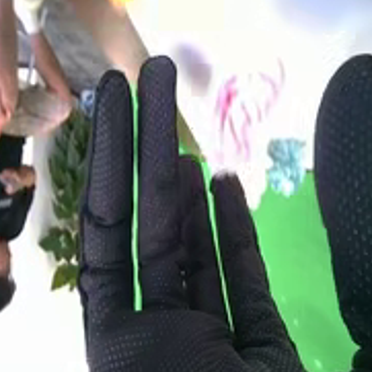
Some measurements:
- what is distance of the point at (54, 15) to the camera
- Approximately 4.6 ft.
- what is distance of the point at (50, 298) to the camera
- Approximately 9.4 ft.
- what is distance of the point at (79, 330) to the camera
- Approximately 11.1 ft.
